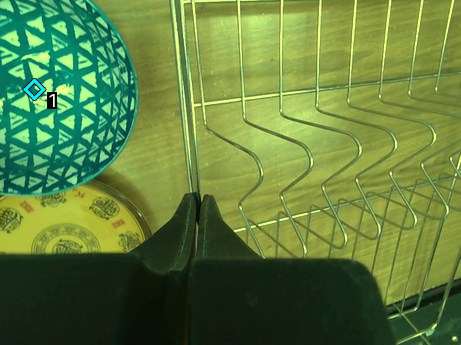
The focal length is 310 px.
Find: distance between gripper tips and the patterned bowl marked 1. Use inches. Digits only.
5.4
